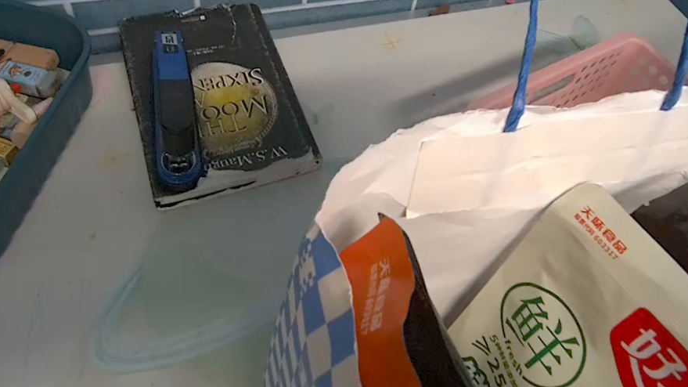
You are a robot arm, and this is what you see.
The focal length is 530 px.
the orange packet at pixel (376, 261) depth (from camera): 7 inches.
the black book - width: 6 inches.
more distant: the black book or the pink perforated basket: The pink perforated basket.
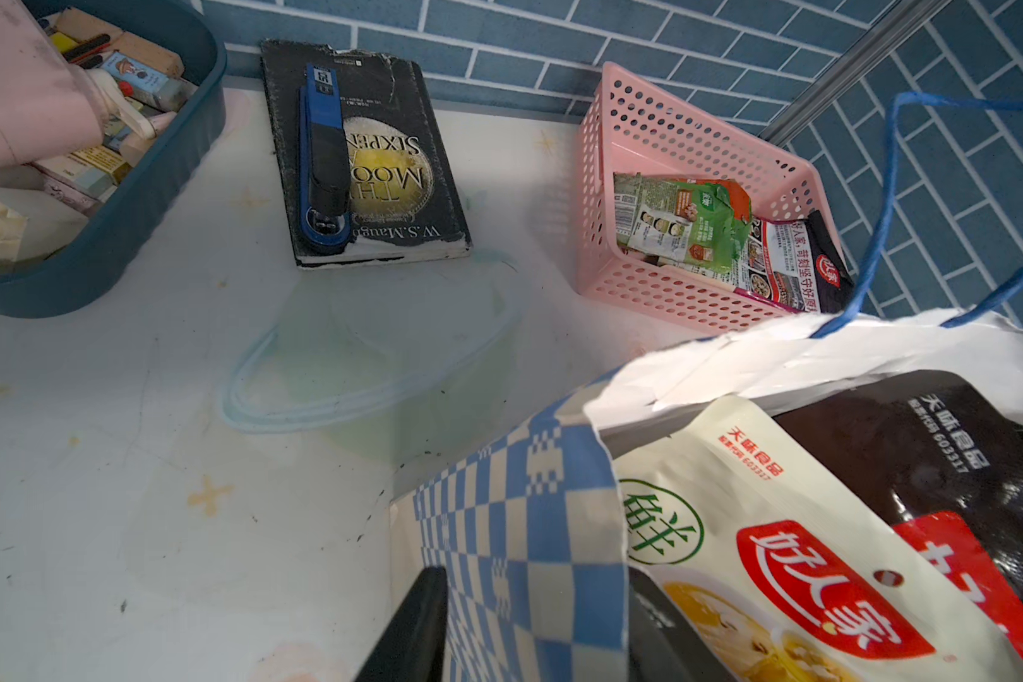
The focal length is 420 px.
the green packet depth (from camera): 19 inches.
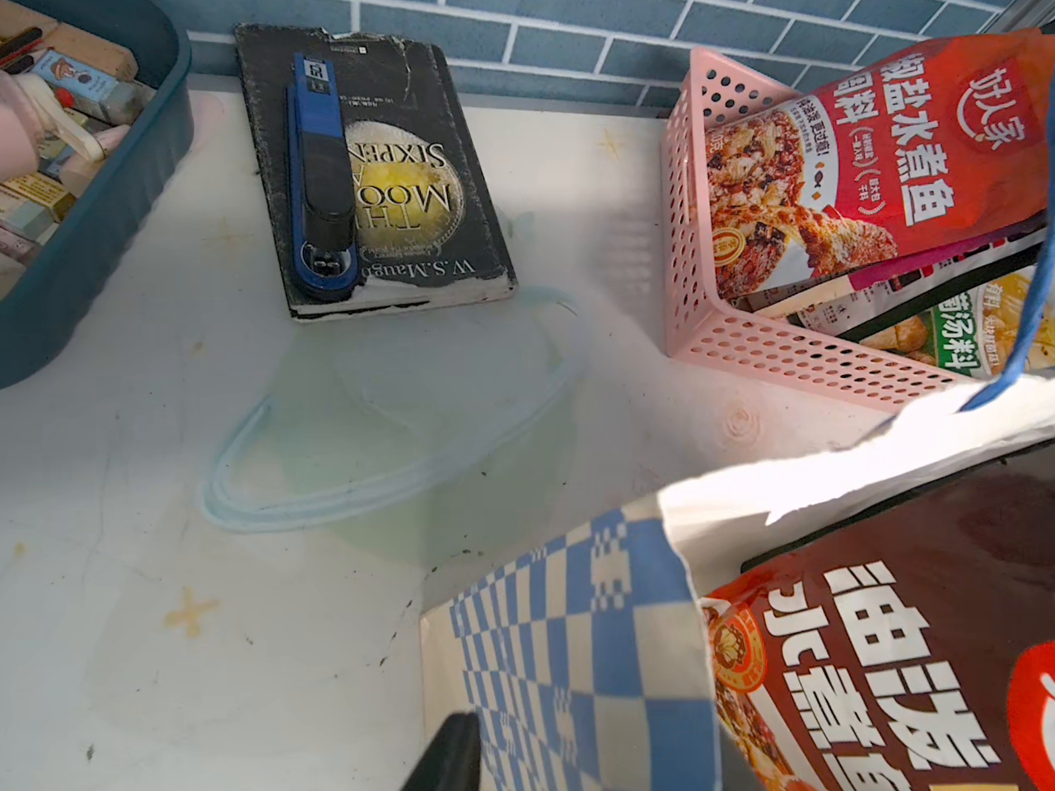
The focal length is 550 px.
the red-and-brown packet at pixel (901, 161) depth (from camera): 15 inches.
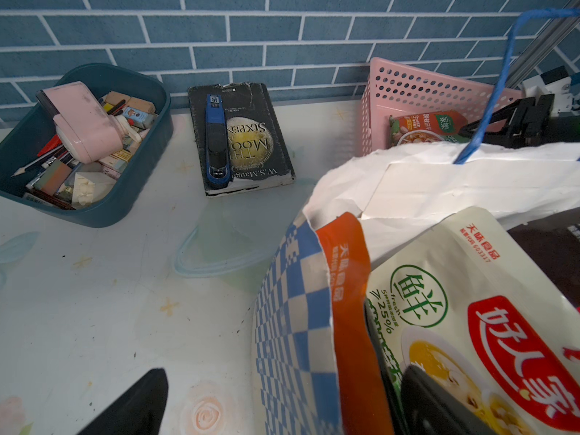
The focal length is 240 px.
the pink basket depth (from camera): 19 inches.
